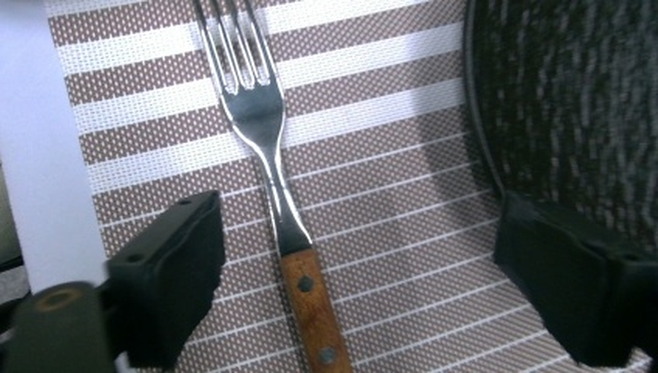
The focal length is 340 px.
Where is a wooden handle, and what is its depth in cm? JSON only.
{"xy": [323, 341], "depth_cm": 12.3}
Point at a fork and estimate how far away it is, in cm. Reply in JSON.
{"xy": [250, 97], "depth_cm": 13.0}
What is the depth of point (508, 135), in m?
0.123
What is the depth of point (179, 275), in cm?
7.1
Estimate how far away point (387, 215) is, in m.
0.136
